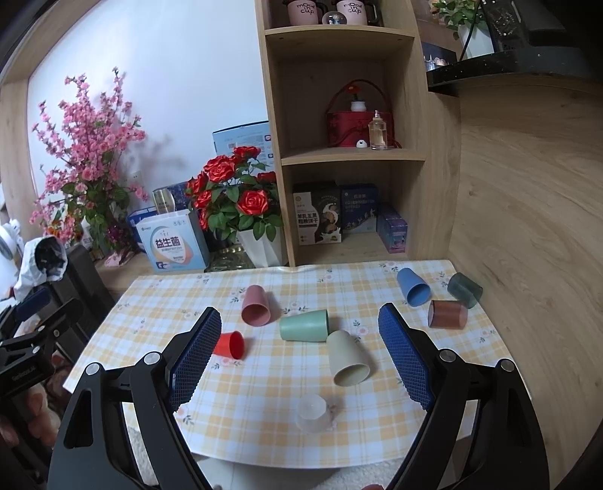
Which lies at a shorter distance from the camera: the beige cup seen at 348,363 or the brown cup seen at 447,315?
beige cup
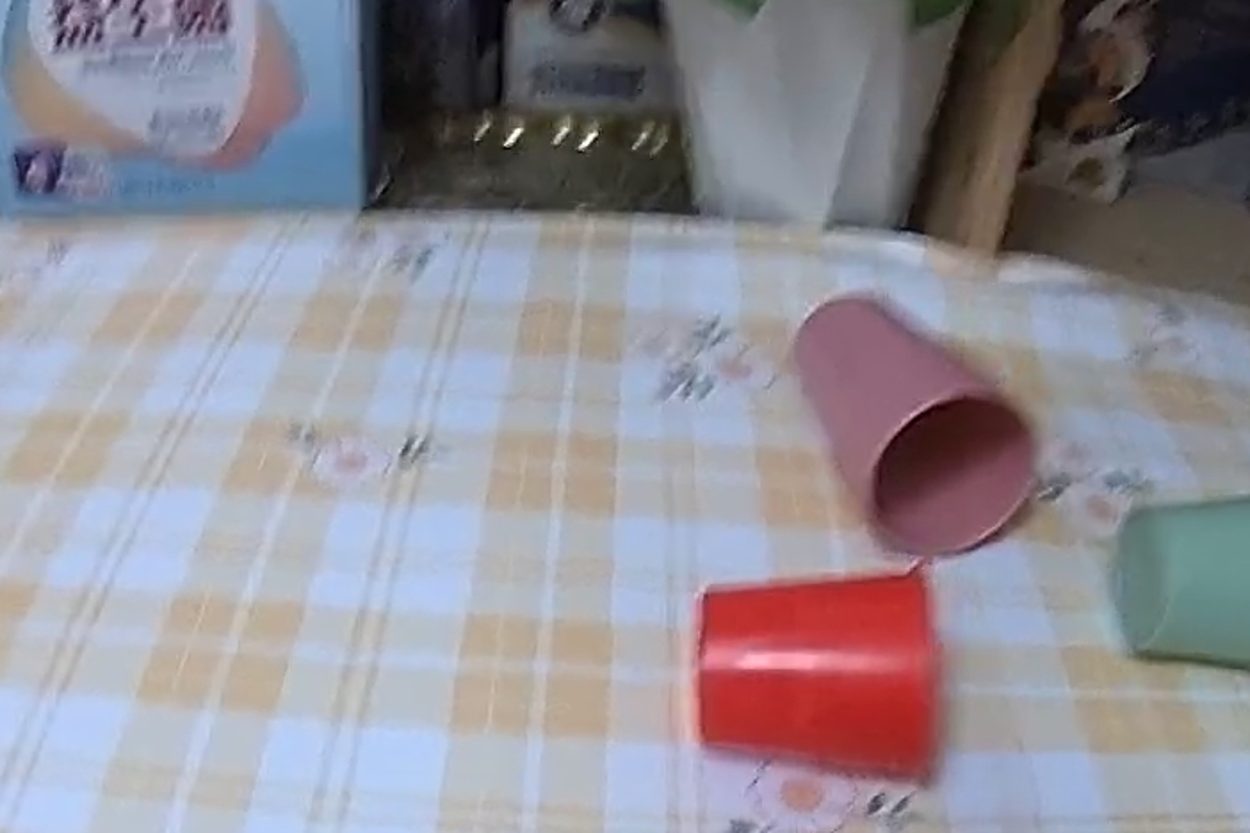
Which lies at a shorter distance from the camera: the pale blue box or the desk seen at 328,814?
desk
